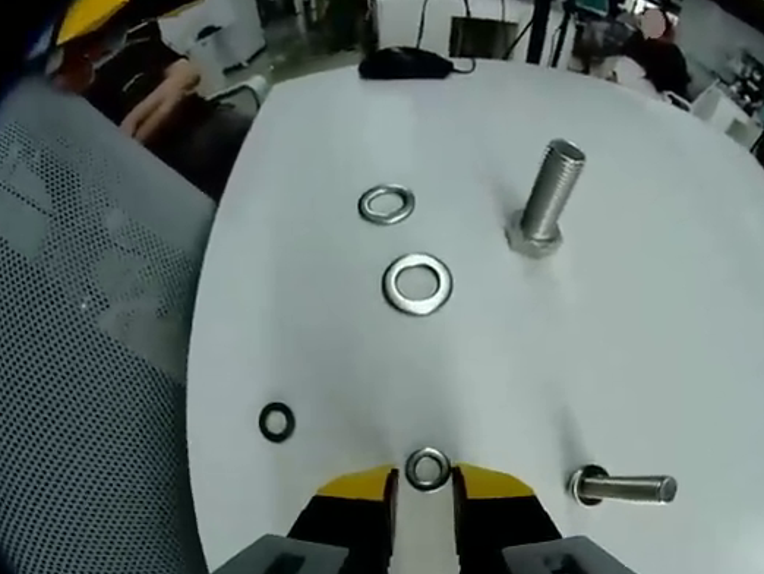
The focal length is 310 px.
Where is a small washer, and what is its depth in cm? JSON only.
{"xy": [412, 306], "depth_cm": 15.6}
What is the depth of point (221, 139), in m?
0.564
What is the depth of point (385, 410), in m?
0.137
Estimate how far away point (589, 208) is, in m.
0.186
